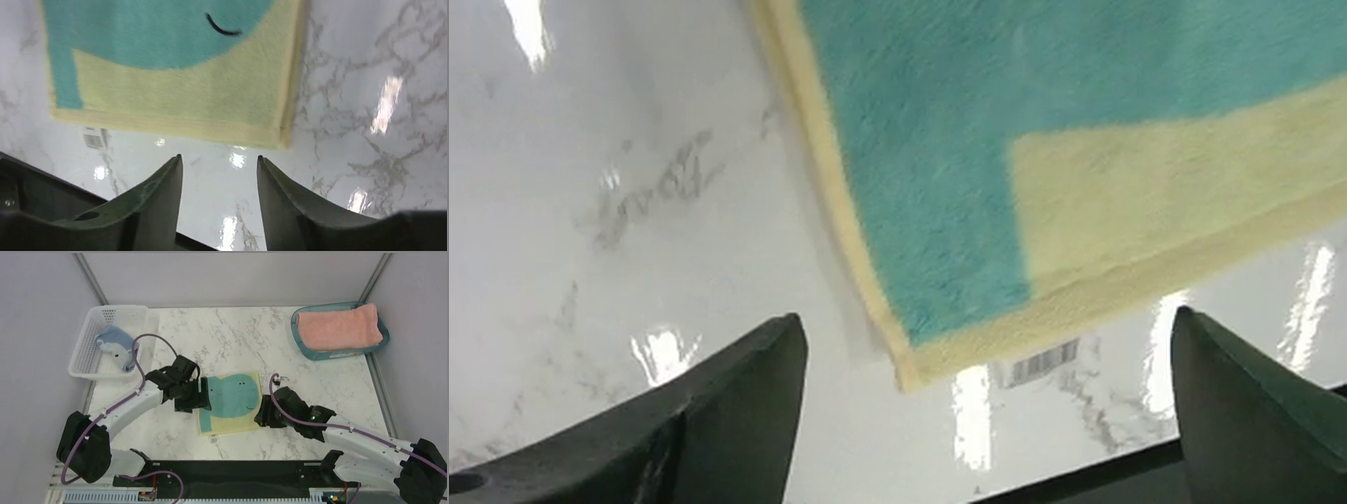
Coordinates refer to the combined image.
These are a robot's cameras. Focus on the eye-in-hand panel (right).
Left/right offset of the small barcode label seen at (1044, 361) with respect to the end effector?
right by 19 mm

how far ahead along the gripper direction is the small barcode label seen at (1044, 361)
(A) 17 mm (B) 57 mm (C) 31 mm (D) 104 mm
(B) 57 mm

